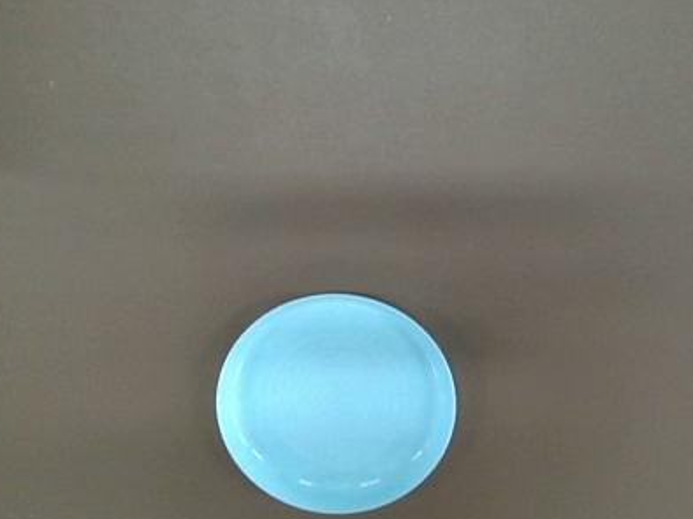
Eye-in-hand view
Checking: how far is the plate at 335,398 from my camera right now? 21.1 inches
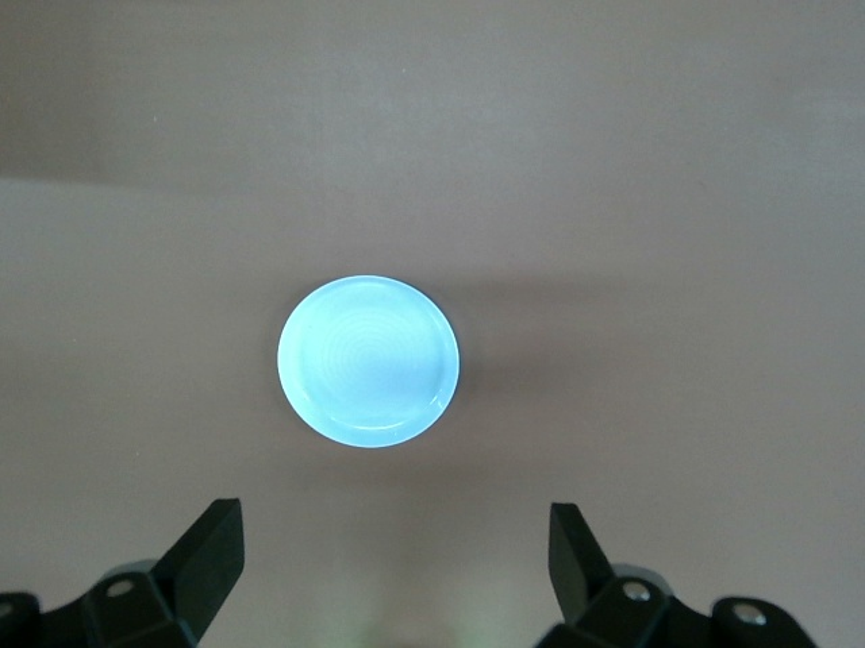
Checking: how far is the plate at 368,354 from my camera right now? 21.5 inches
